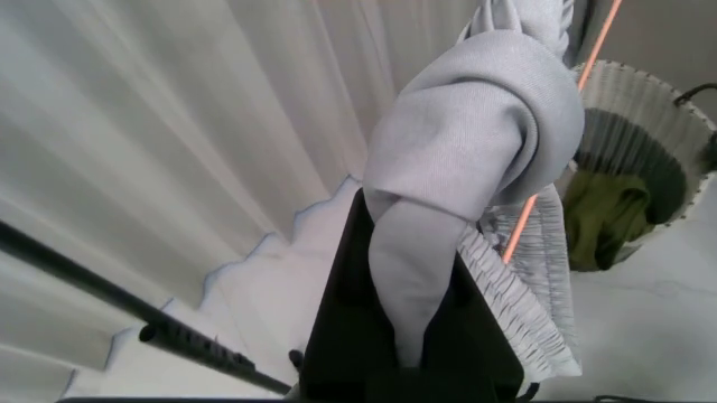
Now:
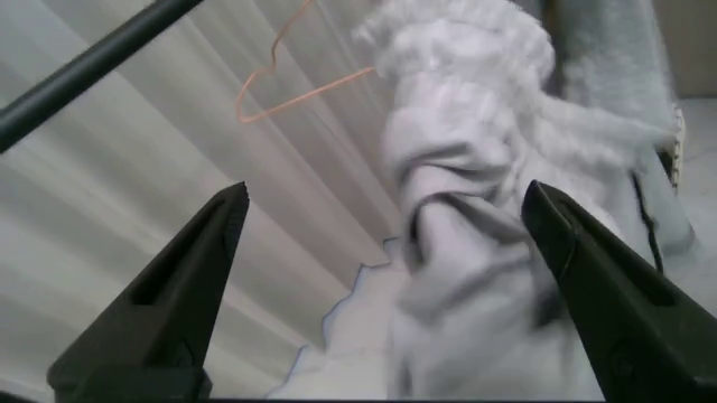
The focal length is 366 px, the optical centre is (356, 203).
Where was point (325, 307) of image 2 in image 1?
[301, 203]
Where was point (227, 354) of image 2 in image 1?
[198, 219]
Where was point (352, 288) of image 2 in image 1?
[333, 194]
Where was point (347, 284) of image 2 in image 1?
[330, 189]
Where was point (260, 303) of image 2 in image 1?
[243, 182]
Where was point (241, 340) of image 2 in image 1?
[214, 210]
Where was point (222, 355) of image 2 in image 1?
[193, 218]
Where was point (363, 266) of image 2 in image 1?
[349, 178]
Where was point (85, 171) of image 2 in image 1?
out of view
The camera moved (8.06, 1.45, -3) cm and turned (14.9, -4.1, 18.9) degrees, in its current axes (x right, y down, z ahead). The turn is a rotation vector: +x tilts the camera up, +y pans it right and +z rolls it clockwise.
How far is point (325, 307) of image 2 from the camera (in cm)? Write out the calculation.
Match in image 1: (301, 203)
Lens distortion: small
Corrected for the turn = (301, 203) rotated by (-14.9, 4.1, -18.9) degrees = (345, 313)
Parallax in x = 345 − 325 = 20 px
Pixels from centre = 345 − 356 = -11 px
Depth = (focal length × move right − pixels from centre × move ahead) / parallax = (366 × 8.06 − (-11) × (-3)) / 20 = (2949.96 − 33) / 20 = 2916.96 / 20 = 145.8 cm
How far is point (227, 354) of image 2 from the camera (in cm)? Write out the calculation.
Match in image 1: (198, 219)
Lens distortion: small
Corrected for the turn = (198, 219) rotated by (-14.9, 4.1, -18.9) degrees = (249, 363)
Parallax in x = 249 − 227 = 22 px
Pixels from centre = 249 − 356 = -107 px
Depth = (focal length × move right − pixels from centre × move ahead) / parallax = (366 × 8.06 − (-107) × (-3)) / 22 = (2949.96 − 321) / 22 = 2628.96 / 22 = 119.5 cm
